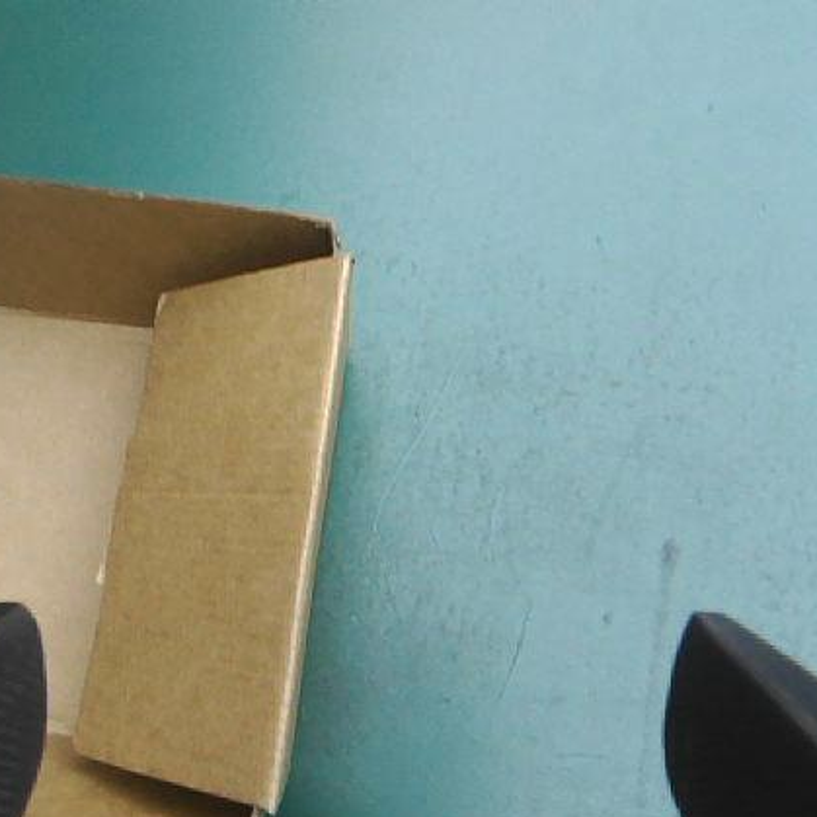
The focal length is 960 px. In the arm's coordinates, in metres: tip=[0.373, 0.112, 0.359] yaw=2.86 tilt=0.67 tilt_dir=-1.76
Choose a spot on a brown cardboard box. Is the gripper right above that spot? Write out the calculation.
Brown cardboard box: at (78, 385)
Spot straight below the gripper: (391, 713)
Gap right in the picture ≈ -0.141 m
Gap up in the picture ≈ 0.137 m
Picture right, in the arm's axes = (cos(yaw), sin(yaw)) = (cos(2.86), sin(2.86)) = (-0.961, 0.278)
Picture up, in the arm's axes = (-sin(yaw), cos(yaw)) = (-0.278, -0.961)
Move = gap right * picture right + gap up * picture up = -0.141 * (-0.961, 0.278) + 0.137 * (-0.278, -0.961) = (0.097, -0.171) m
Target = tip + move = (0.373, 0.112) + (0.097, -0.171) = (0.470, -0.059) m
Length of the move = sqrt(0.097^2 + (-0.171)^2) = 0.197 m
Lined up (within 0.02 m)? 0.197 >= 0.02, so no
